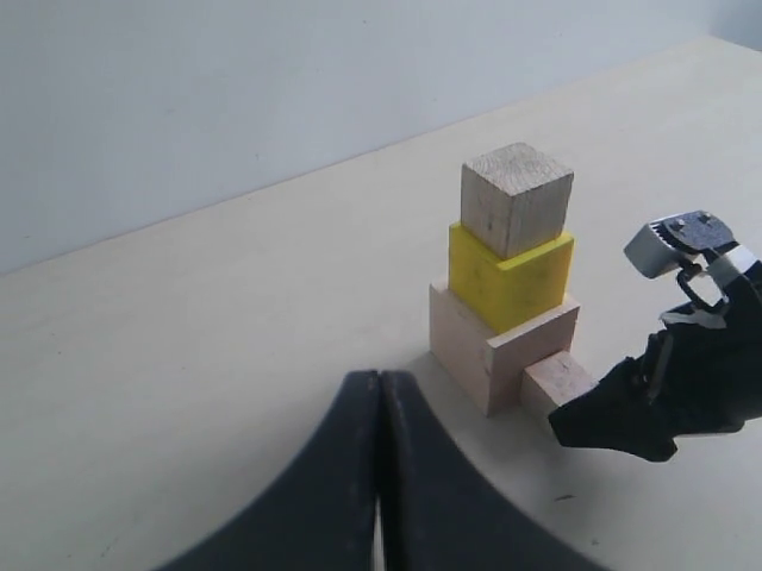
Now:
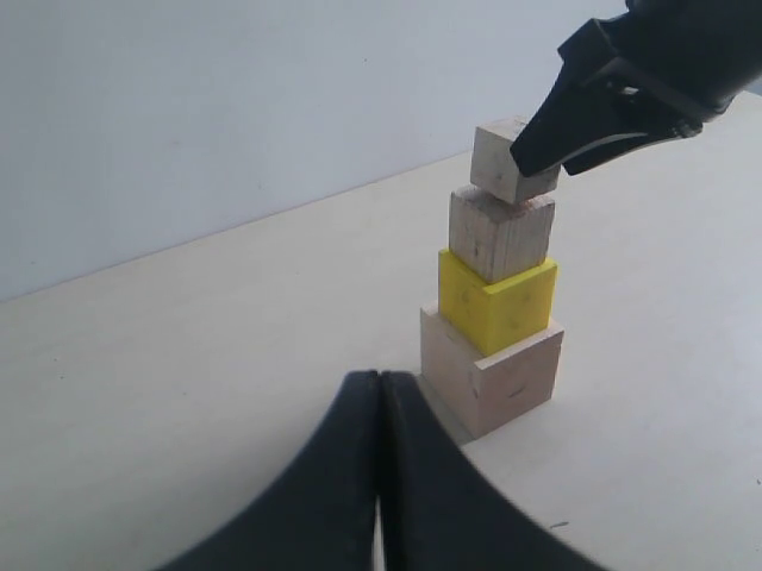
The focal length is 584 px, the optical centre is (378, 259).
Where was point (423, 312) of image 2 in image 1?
[432, 288]
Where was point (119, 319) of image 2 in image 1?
[119, 296]
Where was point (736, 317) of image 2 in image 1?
hidden
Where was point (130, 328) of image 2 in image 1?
[130, 306]
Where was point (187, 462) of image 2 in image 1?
[193, 443]
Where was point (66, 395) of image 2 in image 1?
[66, 376]
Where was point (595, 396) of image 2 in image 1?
hidden
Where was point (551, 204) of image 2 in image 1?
[570, 174]
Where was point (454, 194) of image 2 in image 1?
[466, 166]
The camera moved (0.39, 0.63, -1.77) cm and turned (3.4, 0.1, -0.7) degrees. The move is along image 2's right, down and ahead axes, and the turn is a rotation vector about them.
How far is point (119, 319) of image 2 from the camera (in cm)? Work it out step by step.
In image 1: (119, 296)
Lens distortion: small
With the camera's turn undone = (119, 296) rotated by (-3.4, -0.1, 0.7) degrees = (116, 328)
Disparity in y = 328 - 319 = 9 px, too small to triangulate
Depth ≈ 54.1 cm
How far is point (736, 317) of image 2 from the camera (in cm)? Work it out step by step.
In image 1: hidden, so can't triangulate
Depth ≈ 51.8 cm
